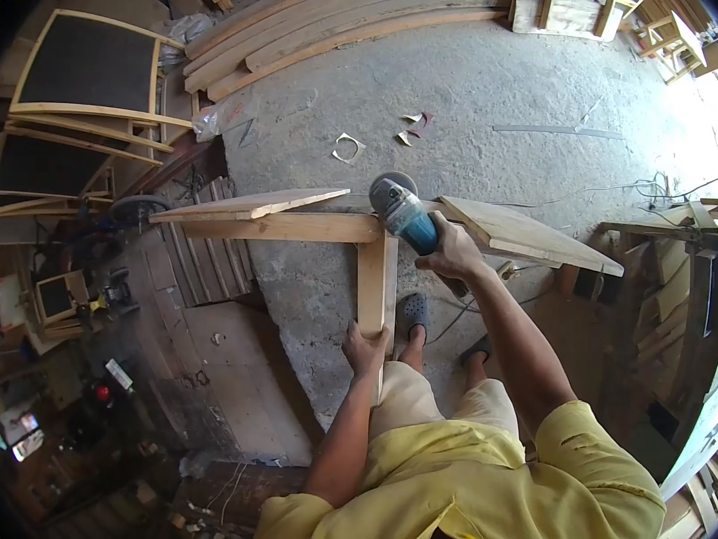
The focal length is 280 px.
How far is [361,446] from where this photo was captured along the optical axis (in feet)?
1.29

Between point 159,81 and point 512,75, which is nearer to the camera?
point 512,75

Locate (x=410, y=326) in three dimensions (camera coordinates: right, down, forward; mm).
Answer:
(216, 243, 1159)

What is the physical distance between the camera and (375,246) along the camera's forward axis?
0.50 meters

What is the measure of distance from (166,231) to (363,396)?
1.81m

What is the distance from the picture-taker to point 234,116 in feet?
3.90

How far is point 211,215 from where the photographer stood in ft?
1.42

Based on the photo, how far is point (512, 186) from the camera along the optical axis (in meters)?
1.02

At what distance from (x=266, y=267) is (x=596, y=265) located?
1251 mm

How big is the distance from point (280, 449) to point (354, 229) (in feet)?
6.90

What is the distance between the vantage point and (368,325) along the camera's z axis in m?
0.55

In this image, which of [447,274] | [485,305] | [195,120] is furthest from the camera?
[195,120]

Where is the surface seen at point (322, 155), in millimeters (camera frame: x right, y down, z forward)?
(-162, -495, 1143)

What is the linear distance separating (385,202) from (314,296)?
0.88 meters

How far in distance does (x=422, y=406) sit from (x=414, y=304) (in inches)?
22.84

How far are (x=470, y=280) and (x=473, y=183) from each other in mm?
840

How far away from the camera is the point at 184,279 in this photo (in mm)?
1635

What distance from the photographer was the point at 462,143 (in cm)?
104.7

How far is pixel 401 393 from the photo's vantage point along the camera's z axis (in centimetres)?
63.6

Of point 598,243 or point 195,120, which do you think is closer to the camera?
point 598,243

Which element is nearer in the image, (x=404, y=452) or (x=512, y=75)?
(x=404, y=452)

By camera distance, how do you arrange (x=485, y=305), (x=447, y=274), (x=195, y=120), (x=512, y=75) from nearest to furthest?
1. (x=485, y=305)
2. (x=447, y=274)
3. (x=512, y=75)
4. (x=195, y=120)

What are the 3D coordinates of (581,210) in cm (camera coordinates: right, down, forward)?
(101.2, -27.5, 96.1)
